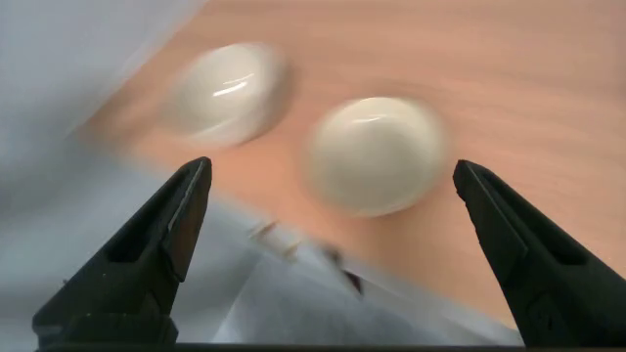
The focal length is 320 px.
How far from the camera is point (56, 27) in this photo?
49.9 centimetres

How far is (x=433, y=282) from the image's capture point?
0.796 ft

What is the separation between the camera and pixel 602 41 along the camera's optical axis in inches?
12.78

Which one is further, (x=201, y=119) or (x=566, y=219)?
(x=201, y=119)

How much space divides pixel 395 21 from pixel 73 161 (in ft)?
1.932

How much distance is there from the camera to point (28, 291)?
0.586 m

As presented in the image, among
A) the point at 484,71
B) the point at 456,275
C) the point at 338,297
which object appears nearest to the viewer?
the point at 456,275

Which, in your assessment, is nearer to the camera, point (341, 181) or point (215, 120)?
point (341, 181)

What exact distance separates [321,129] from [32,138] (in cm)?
48.9

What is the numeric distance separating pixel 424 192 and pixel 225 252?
2.829 feet

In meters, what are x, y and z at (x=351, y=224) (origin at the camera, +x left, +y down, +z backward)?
(-0.035, 0.043, -0.285)

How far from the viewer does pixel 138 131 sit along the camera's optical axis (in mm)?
446

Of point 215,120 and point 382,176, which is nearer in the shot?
point 382,176

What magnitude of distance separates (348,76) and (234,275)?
0.897 meters

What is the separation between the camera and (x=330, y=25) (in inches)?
18.26

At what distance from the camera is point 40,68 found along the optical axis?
0.498 metres

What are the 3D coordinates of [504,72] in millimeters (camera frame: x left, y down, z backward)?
(-201, -108, -334)

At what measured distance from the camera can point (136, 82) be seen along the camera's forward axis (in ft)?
1.706

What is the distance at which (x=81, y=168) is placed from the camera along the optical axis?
589 mm

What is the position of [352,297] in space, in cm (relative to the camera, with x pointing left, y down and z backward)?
(-12.8, 38.3, -100.8)

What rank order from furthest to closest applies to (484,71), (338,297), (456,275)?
(338,297)
(484,71)
(456,275)

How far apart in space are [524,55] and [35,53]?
0.669 metres

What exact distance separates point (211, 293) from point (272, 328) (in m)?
0.226
